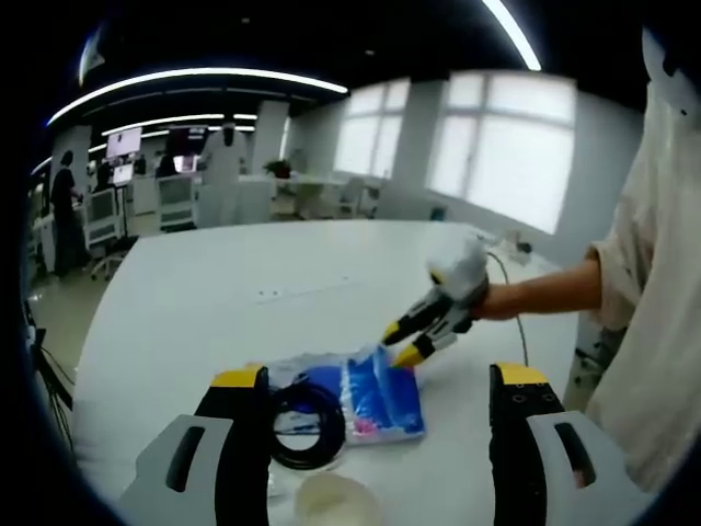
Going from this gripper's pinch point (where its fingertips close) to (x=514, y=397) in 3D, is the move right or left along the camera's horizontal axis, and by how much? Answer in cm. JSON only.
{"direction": "right", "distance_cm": 6.1}

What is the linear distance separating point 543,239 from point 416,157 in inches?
75.89

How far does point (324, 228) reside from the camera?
3.346 ft

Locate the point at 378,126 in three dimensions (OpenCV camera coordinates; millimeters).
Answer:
(55, -2328, 3265)

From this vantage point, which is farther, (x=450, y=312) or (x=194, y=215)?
(x=194, y=215)

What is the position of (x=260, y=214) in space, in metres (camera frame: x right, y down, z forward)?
(-1.518, -0.740, 2.748)

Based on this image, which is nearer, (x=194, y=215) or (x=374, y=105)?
(x=194, y=215)

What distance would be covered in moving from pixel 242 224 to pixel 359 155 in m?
2.268

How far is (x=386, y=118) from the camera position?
3112 millimetres

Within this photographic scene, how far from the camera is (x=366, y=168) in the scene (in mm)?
3602

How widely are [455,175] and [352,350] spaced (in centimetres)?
265.2

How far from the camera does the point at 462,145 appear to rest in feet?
7.660

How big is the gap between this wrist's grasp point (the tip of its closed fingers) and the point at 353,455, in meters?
0.197

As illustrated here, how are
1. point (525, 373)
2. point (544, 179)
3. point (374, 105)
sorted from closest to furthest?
1. point (525, 373)
2. point (544, 179)
3. point (374, 105)

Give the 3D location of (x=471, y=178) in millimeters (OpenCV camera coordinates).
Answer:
(1101, -1051, 2352)

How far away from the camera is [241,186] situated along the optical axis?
90.42 inches

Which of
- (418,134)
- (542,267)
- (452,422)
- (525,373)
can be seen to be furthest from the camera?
(418,134)

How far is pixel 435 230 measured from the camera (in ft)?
4.614

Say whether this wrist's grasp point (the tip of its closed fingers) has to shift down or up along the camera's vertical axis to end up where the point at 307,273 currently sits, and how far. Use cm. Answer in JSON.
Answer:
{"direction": "up", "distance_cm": 4.2}

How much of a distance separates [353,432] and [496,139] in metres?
2.767

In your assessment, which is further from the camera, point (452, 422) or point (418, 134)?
point (418, 134)

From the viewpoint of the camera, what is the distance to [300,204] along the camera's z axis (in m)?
3.745

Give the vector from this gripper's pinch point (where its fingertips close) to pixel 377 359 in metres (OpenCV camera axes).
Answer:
(0.006, 0.075, 0.184)

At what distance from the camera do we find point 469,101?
2106 mm

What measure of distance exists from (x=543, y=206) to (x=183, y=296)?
2.618 meters

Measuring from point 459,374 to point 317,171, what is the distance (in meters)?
5.156

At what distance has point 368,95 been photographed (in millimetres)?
3298
